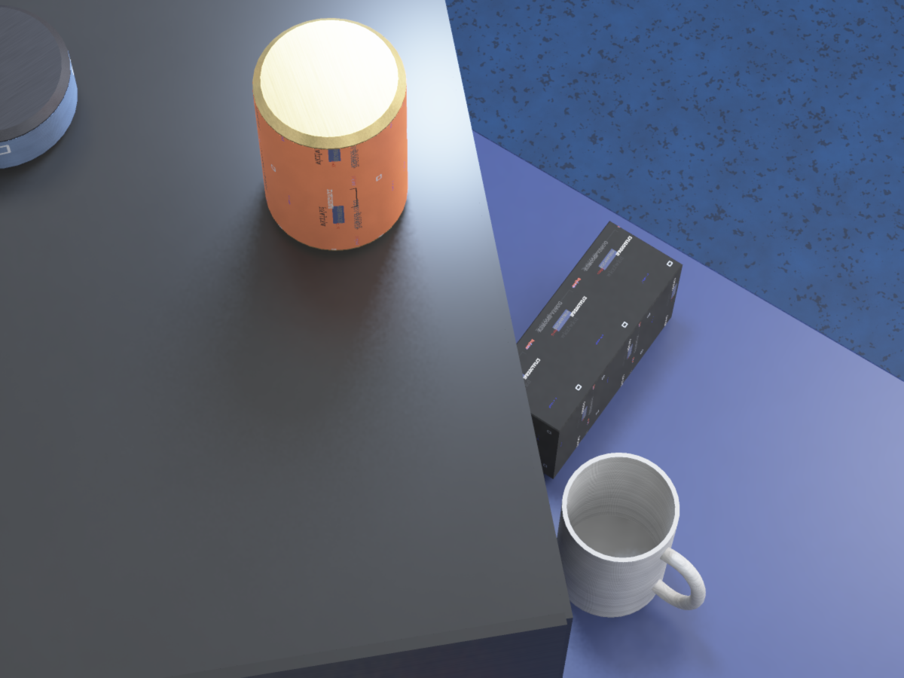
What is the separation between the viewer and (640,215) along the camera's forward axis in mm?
2569

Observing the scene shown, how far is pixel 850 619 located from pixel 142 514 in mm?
679

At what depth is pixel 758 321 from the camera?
5.708 ft

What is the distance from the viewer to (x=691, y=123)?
8.602 feet

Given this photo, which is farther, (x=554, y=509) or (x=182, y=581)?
(x=554, y=509)

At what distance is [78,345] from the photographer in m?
1.166

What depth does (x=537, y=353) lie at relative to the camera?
1630 millimetres

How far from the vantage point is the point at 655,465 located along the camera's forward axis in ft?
5.140

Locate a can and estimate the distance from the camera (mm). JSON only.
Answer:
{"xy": [332, 132], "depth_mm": 1094}

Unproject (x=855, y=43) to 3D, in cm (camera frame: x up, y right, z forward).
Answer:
(34.2, 46.6, 267.2)

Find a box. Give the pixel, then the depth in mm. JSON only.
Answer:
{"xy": [593, 337], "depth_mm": 1636}

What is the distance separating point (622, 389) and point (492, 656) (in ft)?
1.992

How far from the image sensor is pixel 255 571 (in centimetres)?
111.4

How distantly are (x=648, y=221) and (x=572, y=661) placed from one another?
1.019 m

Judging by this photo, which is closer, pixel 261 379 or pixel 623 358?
pixel 261 379

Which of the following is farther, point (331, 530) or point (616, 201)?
point (616, 201)

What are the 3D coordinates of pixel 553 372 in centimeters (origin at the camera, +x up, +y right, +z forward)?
(-2.4, 7.1, 162.4)

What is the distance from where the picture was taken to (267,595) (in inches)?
43.64

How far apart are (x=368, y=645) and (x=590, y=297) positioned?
59.6 centimetres
